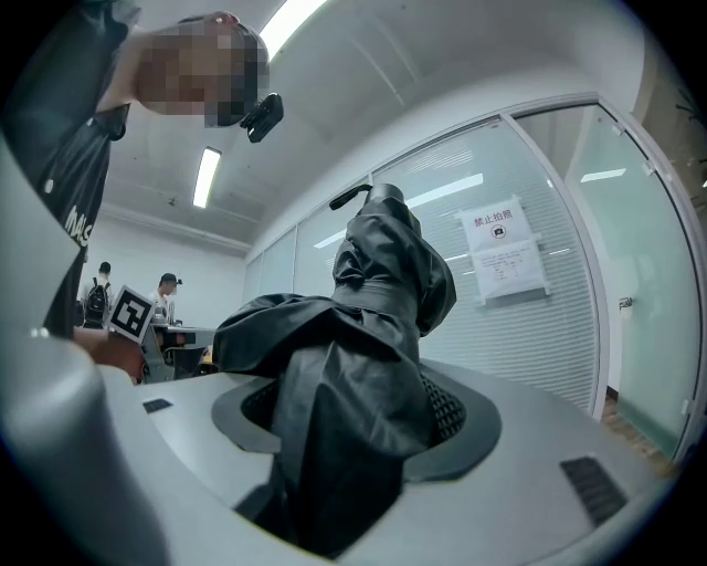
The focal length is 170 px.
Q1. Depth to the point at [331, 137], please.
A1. approx. 183 centimetres

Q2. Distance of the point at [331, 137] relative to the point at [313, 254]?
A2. approx. 167 centimetres

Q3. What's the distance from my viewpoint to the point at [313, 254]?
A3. approx. 157 centimetres

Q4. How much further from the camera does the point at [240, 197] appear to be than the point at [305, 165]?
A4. approx. 59 centimetres

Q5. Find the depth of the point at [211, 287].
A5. approx. 272 centimetres

